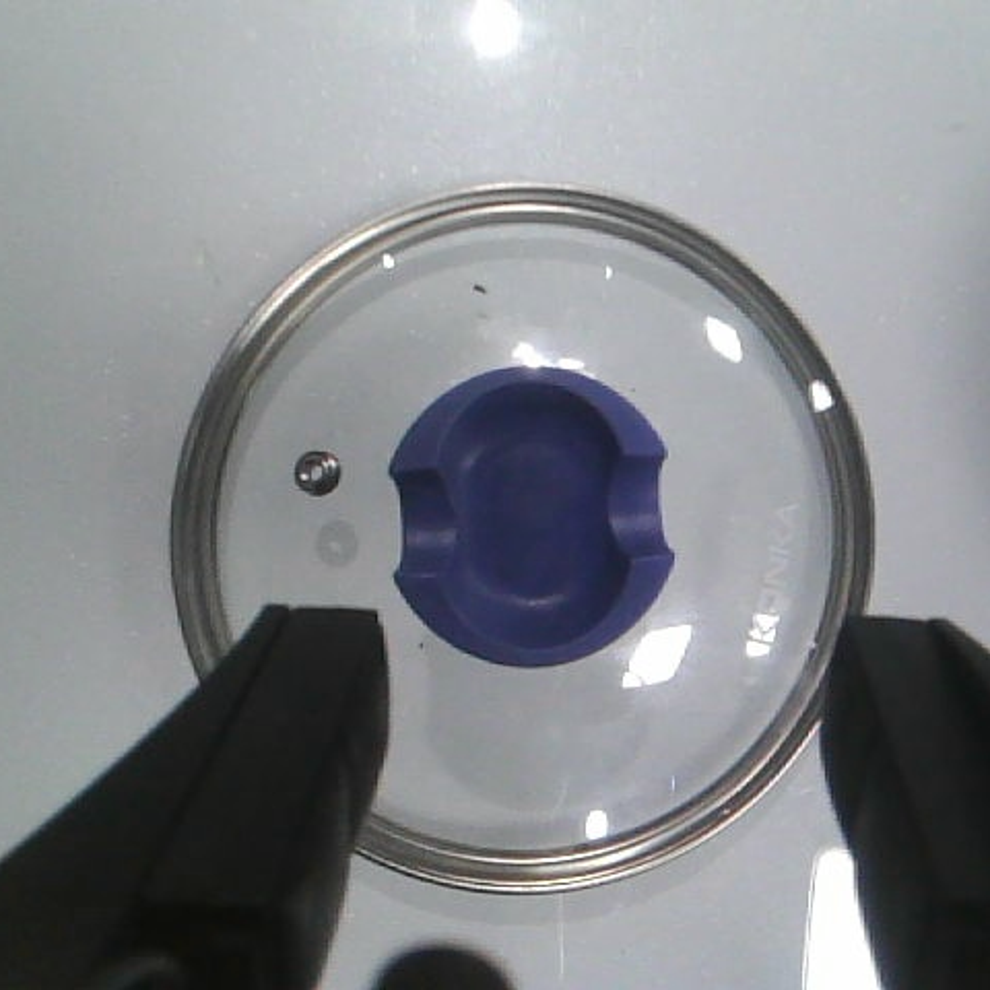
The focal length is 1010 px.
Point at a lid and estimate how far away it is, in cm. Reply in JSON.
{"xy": [522, 423], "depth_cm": 21.2}
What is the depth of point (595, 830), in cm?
25.1
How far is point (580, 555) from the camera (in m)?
0.211
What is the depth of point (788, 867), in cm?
25.3
